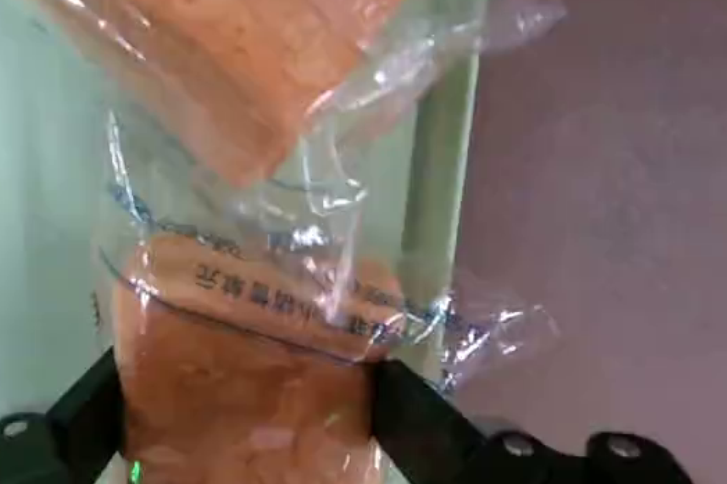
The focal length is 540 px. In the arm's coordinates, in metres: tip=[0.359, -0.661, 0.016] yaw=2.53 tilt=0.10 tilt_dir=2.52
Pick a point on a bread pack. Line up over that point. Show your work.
Bread pack: pixel (250, 402)
Going straight down, the gripper lands at: (263, 361)
Gap right in the picture ≈ -0.004 m
Gap up in the picture ≈ 0.008 m (measured parallel to the ground, though from here the point appears below the landing spot)
Picture right, in the arm's axes = (cos(yaw), sin(yaw)) = (cos(2.53), sin(2.53)) = (-0.819, 0.574)
Picture up, in the arm's axes = (-sin(yaw), cos(yaw)) = (-0.574, -0.819)
Move = gap right × picture right + gap up × picture up = -0.004 × (-0.819, 0.574) + 0.008 × (-0.574, -0.819) = (-0.001, -0.009) m
New position = tip + move = (0.359, -0.661) + (-0.001, -0.009) = (0.358, -0.670) m
Length of the move = √((-0.001)² + (-0.009)²) = 0.009 m
Lined up already (within 0.02 m)? 0.009 < 0.02, so yes
